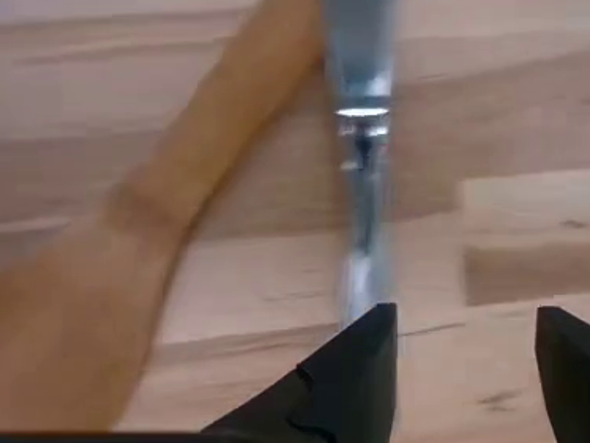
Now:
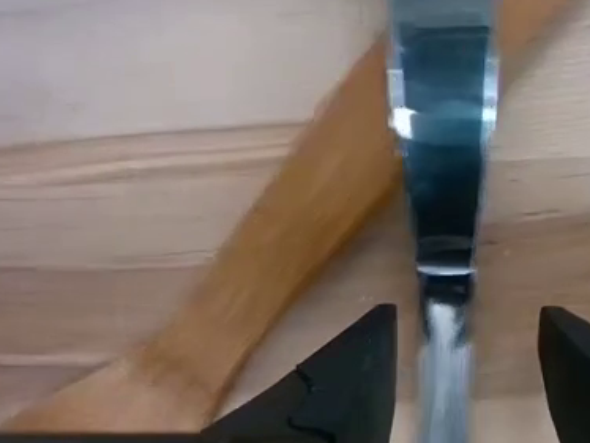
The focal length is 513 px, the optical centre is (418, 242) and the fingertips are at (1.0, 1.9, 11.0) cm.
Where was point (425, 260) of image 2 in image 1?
[350, 108]
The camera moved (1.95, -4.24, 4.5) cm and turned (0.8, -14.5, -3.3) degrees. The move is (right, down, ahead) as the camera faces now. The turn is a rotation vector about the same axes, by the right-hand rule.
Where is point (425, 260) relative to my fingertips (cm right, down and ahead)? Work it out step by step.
Same point in image 1: (350, 108)
Lens distortion: small
Without the rotation = (350, 108) rotated by (-0.8, 14.5, 3.3) degrees = (488, 116)
Disparity in y = 116 - 260 = -144 px
Pixels from centre = 116 - 242 = -126 px
Depth = (focal length × move down - pixels from centre × move ahead) / disparity = (513 × (-4.24) - (-126) × 4.5) / (-144) = (-2175.12 - (-567)) / (-144) = -1608.12 / (-144) = 11.2 cm
Right of the camera = (x - centre x) × depth / focal length = (425 - 418) × 11.2 / 513 = 0.2 cm
Down from the camera = (y - centre y) × depth / focal length = (260 - 242) × 11.2 / 513 = 0.4 cm
From the fingertips = (right, down, depth) - fingertips = (0.2, 0.4, 11.2) - (1.0, 1.9, 11.0) = (-0.8, -1.5, 0.2) cm
Between the fingers? maybe
